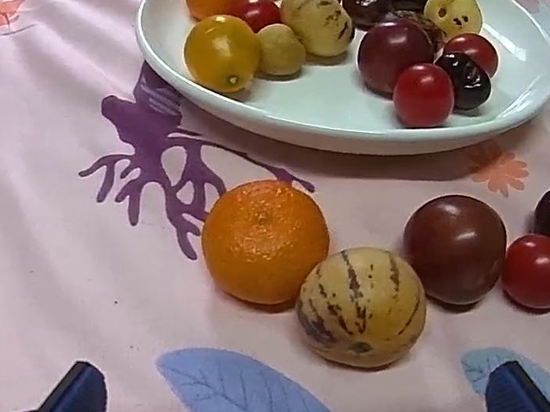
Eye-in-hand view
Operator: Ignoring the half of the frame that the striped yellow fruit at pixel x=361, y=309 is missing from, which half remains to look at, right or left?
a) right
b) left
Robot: a)
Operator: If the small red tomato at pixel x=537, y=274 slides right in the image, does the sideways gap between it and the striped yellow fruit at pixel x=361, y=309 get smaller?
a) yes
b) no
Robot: b)
